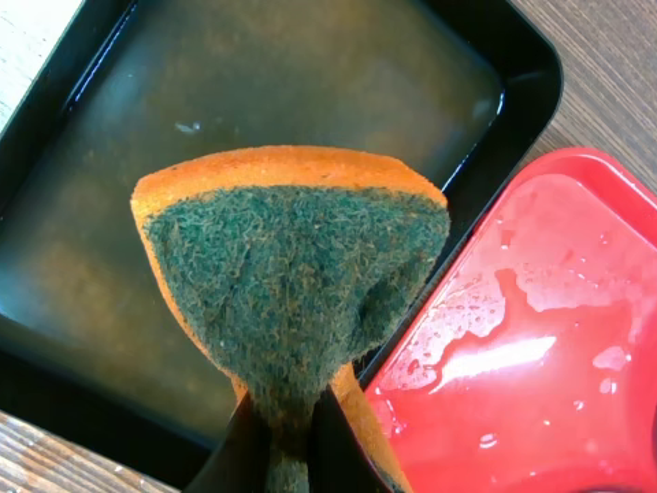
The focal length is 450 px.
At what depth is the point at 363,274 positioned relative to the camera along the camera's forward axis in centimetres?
7.9

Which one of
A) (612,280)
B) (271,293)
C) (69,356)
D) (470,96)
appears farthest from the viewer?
(612,280)

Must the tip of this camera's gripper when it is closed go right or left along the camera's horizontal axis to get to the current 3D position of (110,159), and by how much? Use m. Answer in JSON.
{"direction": "left", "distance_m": 0.096}

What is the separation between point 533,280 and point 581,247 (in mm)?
37

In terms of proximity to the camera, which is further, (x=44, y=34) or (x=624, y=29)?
(x=624, y=29)

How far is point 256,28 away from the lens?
0.686 ft

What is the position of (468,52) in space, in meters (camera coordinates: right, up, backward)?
(0.073, 0.101, -0.237)

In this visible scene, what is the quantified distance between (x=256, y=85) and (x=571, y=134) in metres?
0.186

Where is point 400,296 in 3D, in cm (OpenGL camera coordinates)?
(1.3, -0.9, -8.4)

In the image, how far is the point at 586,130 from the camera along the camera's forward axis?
27.3cm

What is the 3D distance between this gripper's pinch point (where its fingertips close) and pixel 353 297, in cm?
3.2

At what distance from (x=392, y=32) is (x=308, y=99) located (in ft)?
0.177

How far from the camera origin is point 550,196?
10.75 inches

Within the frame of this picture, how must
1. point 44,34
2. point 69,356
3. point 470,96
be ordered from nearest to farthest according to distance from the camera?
point 44,34 → point 69,356 → point 470,96

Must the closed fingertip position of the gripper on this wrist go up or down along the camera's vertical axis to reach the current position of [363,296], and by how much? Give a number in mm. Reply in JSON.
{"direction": "up", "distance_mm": 25}

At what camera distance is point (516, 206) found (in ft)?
0.880

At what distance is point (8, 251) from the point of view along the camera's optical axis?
0.201 metres

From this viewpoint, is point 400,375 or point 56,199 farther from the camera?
point 400,375

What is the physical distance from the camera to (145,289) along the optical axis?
222 mm

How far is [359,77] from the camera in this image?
227mm

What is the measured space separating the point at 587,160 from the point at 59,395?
31.0 centimetres

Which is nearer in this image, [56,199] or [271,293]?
[271,293]

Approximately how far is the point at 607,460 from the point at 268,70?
354 millimetres

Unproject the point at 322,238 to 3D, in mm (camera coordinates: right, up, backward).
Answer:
(-1, 1, -75)

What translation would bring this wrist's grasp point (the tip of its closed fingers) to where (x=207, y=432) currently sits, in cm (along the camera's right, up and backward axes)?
(-6.1, -7.2, -15.3)

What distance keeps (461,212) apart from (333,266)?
169 millimetres

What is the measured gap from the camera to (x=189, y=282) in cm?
7.6
